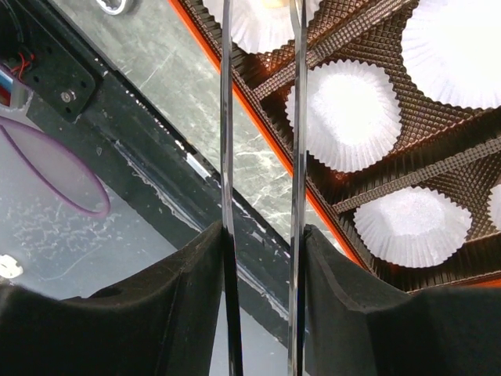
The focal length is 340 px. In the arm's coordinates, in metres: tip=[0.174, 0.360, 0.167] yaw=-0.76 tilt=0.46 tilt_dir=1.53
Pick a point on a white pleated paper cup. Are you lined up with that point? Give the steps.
White pleated paper cup: at (488, 48)
Where the gripper would land: (324, 127)
Offset right in the image ~ 0.099 m
Offset up in the image ~ 0.057 m
Image right, in the arm's axes = (cos(yaw), sin(yaw)) = (cos(-0.76), sin(-0.76)) = (0.725, -0.689)
Image up, in the arm's axes = (-sin(yaw), cos(yaw)) = (0.689, 0.725)
Move = offset right * image right + offset up * image up = 0.099 * (0.725, -0.689) + 0.057 * (0.689, 0.725) = (0.111, -0.027) m
Goal = tip + move = (0.174, 0.360) + (0.111, -0.027) = (0.285, 0.333) m
Length of the move = sqrt(0.111**2 + (-0.027)**2) = 0.114 m
Lined up (within 0.02 m)? 0.114 >= 0.02, so no
